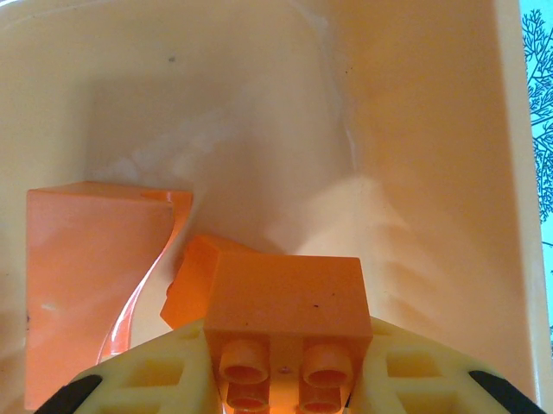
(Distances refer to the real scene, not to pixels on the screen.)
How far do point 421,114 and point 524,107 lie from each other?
0.096 ft

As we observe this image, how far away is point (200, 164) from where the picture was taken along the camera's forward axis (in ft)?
0.402

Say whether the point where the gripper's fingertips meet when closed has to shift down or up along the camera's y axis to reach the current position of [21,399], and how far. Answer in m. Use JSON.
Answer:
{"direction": "down", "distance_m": 0.029}

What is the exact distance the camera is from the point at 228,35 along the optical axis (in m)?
0.117

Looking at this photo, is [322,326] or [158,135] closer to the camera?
[322,326]

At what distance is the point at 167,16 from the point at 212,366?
10.9 centimetres

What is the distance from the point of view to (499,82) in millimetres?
77

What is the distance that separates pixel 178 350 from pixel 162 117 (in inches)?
3.15

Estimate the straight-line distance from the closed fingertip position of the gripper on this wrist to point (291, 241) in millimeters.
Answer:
44

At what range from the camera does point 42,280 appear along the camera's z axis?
0.292 feet

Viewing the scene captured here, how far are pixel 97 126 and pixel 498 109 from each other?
0.121m

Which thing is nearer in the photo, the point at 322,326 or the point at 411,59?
the point at 322,326

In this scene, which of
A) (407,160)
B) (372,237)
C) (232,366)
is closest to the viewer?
(232,366)

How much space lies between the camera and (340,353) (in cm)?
6.7

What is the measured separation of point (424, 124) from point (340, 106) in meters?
0.034

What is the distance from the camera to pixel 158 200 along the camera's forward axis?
93 mm

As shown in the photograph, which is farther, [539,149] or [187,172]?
[539,149]

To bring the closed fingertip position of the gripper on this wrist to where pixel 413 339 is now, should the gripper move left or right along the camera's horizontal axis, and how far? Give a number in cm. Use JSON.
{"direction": "right", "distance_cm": 2.9}

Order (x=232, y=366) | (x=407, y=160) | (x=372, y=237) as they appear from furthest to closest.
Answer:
(x=372, y=237)
(x=407, y=160)
(x=232, y=366)

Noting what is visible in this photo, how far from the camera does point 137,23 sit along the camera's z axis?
0.111m

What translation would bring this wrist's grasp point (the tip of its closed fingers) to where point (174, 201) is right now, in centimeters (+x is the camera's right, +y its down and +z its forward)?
(-3.5, -3.7, 1.6)

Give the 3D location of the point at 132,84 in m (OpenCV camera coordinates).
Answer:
(-0.050, -0.042, 0.115)

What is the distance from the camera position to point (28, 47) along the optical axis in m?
0.107

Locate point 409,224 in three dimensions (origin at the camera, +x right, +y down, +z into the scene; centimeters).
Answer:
(4.8, 0.7, 12.4)

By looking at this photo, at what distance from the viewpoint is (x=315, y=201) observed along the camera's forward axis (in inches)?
5.13

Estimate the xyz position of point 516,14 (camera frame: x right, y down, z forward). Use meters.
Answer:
(0.051, -0.042, 0.072)

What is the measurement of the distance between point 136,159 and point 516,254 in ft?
0.392
